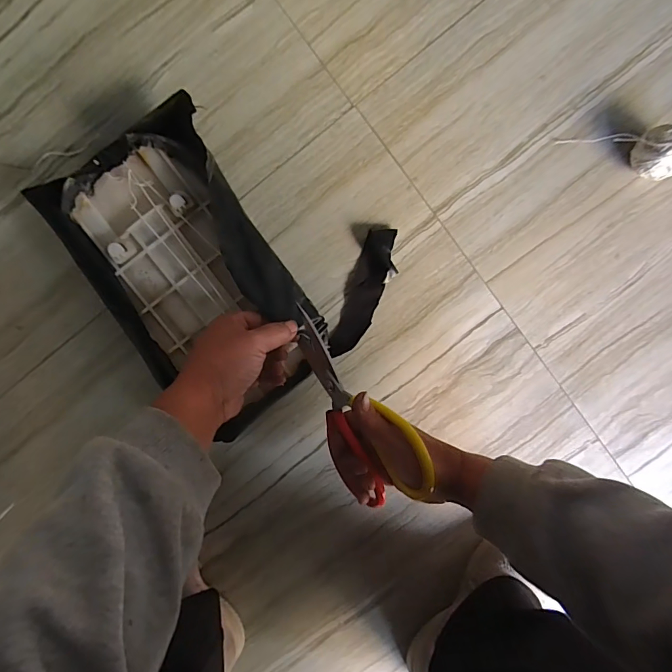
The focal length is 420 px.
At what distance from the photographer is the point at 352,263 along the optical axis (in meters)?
0.451

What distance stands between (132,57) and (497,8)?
37.7cm

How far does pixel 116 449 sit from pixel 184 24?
421 millimetres

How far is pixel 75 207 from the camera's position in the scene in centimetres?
40.1

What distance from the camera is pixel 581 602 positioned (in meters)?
0.275

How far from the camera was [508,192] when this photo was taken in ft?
1.471

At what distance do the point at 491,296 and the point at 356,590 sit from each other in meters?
0.385

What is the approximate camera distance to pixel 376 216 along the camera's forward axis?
17.58 inches

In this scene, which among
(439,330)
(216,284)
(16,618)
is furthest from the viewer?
(439,330)

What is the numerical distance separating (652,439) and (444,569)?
28.9cm

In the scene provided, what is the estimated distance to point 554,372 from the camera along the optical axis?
475 millimetres

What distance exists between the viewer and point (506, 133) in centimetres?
44.2

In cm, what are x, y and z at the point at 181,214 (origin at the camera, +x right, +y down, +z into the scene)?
(-14.8, -11.6, 39.7)

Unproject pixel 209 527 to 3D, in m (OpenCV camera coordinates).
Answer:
(-0.146, 0.220, 0.479)

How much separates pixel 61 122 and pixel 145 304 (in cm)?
21.2

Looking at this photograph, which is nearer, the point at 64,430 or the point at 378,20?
the point at 378,20

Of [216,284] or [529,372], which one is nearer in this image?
[216,284]

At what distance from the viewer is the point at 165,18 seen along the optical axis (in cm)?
42.1

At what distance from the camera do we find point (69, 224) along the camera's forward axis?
1.315 ft

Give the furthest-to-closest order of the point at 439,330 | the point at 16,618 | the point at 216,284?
the point at 439,330 → the point at 216,284 → the point at 16,618

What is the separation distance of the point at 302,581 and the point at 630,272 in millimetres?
524

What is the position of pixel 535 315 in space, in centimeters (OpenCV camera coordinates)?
(22.5, -2.3, 46.8)
